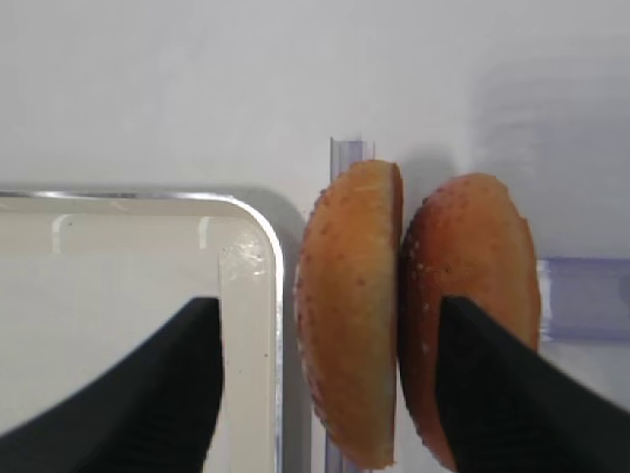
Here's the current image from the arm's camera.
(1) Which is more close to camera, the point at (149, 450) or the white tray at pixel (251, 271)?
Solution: point at (149, 450)
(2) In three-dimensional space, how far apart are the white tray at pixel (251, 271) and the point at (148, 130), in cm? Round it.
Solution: 8
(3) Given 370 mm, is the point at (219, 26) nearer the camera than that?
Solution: Yes
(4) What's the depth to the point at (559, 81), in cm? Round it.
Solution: 23
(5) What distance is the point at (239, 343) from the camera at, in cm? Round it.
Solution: 26
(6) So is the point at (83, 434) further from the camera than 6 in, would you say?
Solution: No
